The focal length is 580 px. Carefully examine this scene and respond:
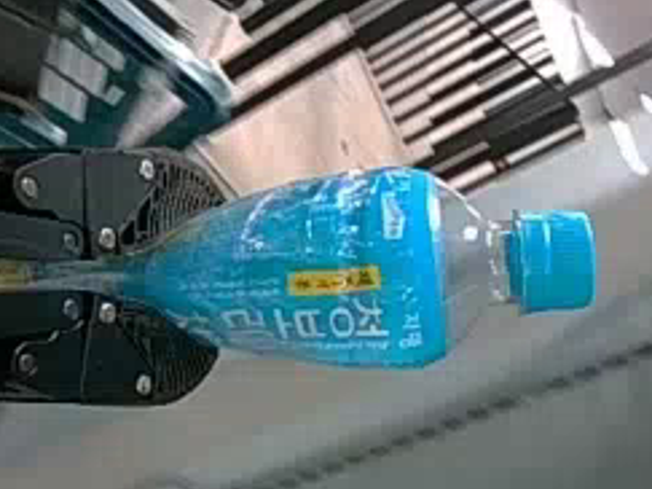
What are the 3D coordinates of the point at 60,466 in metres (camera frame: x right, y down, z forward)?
(-0.134, 0.113, 0.310)

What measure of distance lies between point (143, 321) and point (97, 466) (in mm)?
198

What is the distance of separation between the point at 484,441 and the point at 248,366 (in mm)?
131

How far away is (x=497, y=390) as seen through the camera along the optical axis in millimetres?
270

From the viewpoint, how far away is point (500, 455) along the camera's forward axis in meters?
0.304

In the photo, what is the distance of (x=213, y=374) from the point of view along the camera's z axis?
10.61 inches

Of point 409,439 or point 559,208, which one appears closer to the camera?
point 559,208

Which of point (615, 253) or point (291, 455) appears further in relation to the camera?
point (291, 455)

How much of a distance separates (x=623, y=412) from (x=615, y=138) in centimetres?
14.9

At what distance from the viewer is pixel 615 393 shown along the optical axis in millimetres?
270

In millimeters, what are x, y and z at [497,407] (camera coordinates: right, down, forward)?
(85, 80, 277)

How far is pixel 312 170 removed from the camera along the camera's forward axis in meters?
1.536

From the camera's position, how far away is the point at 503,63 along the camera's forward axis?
337.1 cm

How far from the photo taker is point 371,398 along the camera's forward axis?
276 mm

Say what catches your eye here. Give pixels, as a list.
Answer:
- bright blue cap [556,261]

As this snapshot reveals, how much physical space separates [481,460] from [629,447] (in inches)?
3.30

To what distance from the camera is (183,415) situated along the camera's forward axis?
285 mm

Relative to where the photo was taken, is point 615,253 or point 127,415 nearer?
point 615,253
